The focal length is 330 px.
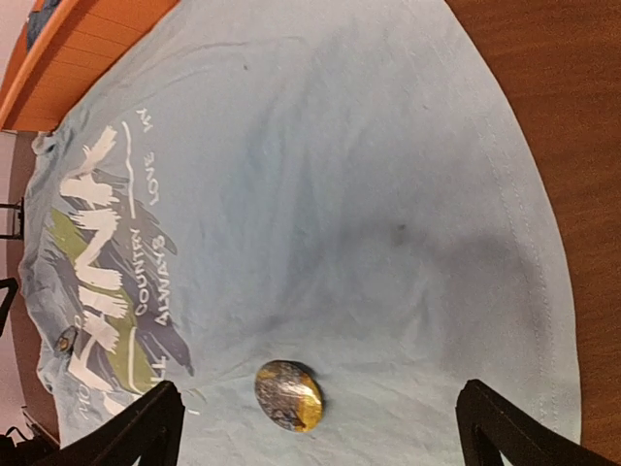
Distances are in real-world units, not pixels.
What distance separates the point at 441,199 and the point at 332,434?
132 millimetres

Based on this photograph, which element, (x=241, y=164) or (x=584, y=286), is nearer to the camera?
(x=584, y=286)

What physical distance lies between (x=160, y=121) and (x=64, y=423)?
0.361m

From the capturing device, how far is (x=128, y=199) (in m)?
0.244

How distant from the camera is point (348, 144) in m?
0.160

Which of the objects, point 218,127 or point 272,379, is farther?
point 218,127

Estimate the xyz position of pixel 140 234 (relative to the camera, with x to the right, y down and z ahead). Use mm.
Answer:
(-136, 3, 233)

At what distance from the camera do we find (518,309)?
0.119m

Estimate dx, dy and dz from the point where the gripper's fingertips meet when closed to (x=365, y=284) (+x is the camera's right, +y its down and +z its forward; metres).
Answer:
(0.022, -0.029, 0.059)

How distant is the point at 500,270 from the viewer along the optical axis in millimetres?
124

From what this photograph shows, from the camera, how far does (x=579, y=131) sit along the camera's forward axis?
0.360ft

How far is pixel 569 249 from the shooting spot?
0.111m

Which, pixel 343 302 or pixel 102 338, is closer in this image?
pixel 343 302

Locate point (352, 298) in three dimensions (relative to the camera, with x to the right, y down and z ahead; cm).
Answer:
(1.8, 3.2, 15.3)

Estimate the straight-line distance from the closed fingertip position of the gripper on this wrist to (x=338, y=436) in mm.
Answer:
81

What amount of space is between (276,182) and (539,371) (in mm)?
162

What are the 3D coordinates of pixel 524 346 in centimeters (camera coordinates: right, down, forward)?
(9.0, 4.9, 11.6)

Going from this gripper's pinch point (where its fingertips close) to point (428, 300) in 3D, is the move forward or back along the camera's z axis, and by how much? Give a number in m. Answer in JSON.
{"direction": "forward", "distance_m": 0.045}

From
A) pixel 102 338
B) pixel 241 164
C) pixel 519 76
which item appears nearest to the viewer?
pixel 519 76

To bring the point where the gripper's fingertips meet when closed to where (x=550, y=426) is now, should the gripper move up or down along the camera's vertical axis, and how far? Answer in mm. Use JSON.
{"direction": "down", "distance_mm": 34}

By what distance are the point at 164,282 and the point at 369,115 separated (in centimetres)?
17.2

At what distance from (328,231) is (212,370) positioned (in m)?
0.116

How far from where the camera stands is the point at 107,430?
60mm

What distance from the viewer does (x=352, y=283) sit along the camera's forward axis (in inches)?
6.06

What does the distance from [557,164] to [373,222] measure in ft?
0.297

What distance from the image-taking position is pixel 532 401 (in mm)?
111

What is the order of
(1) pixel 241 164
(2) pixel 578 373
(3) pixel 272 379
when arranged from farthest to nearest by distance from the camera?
(1) pixel 241 164 → (3) pixel 272 379 → (2) pixel 578 373
